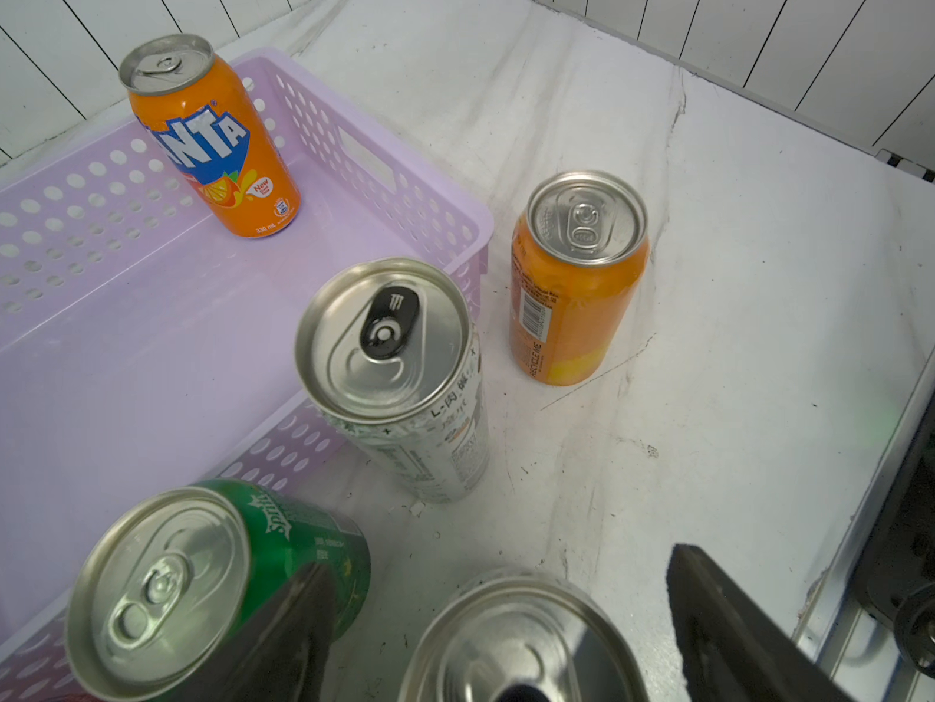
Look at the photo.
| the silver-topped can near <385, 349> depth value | 0.111 meters |
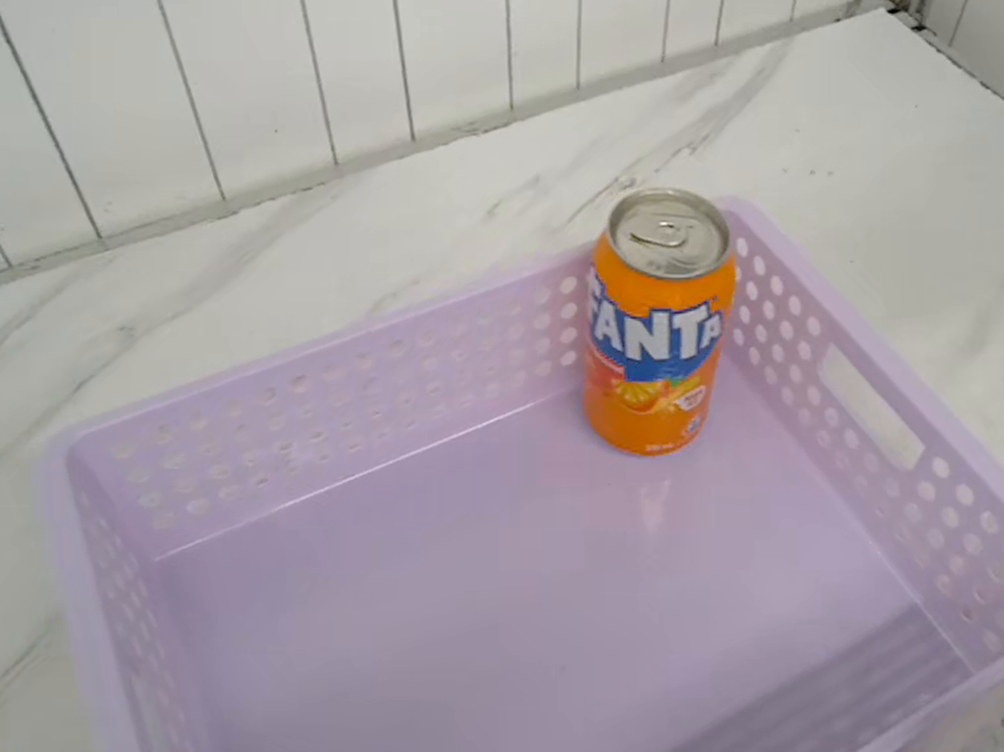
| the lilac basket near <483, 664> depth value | 0.384 meters |
